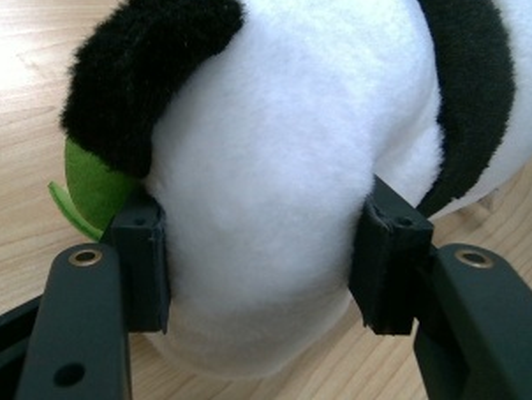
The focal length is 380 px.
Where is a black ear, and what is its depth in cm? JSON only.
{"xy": [171, 25], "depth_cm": 7.1}
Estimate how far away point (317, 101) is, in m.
0.08
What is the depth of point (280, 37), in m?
0.08
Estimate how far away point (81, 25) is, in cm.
26.8
